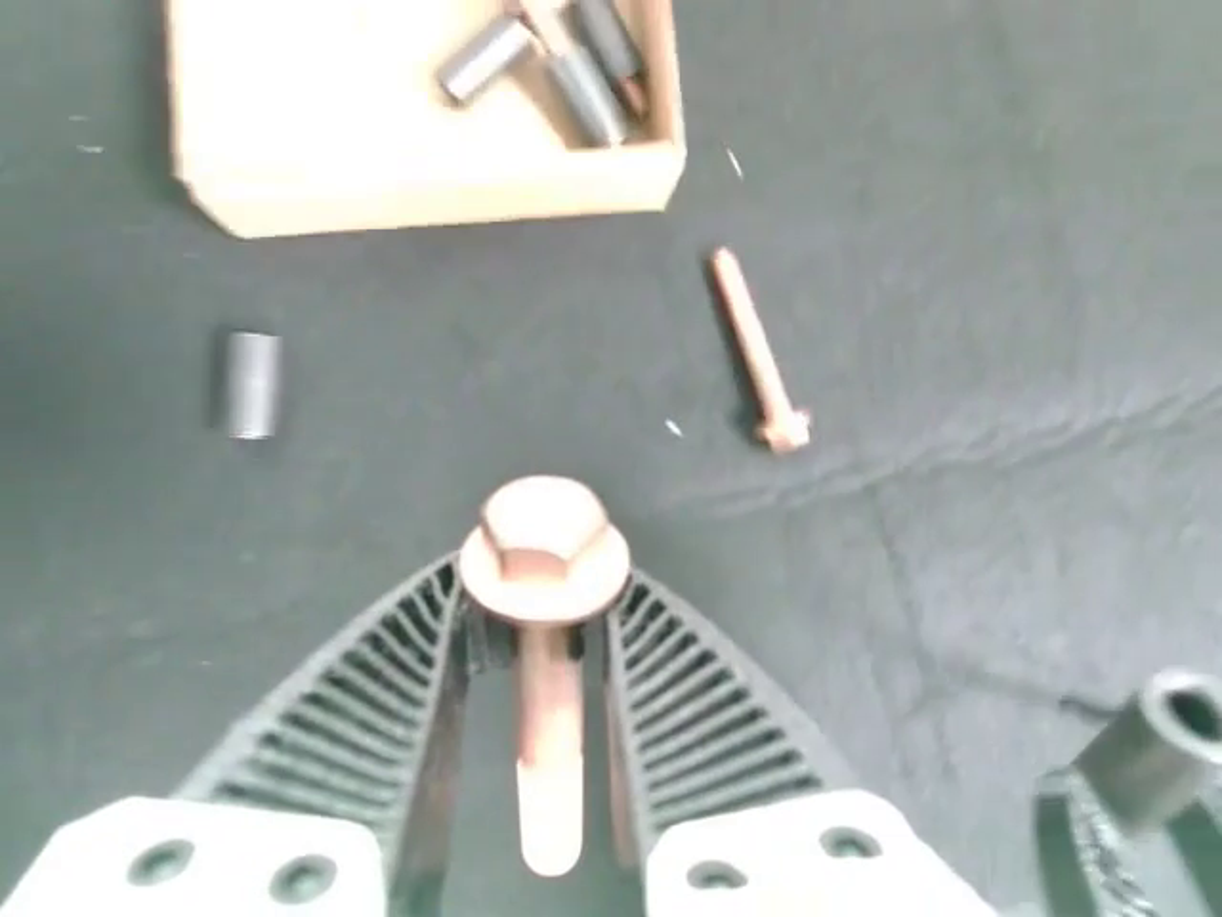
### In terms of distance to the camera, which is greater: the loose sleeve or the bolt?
The loose sleeve.

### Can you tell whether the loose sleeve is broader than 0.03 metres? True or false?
False.

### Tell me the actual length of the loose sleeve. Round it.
Roughly 0.03 metres.

